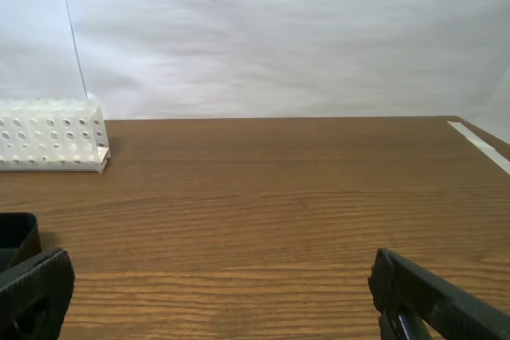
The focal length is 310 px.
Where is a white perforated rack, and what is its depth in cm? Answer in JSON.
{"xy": [29, 135], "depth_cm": 42.5}
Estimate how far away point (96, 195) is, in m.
0.41
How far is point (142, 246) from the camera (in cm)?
33.2
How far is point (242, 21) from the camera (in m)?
0.53
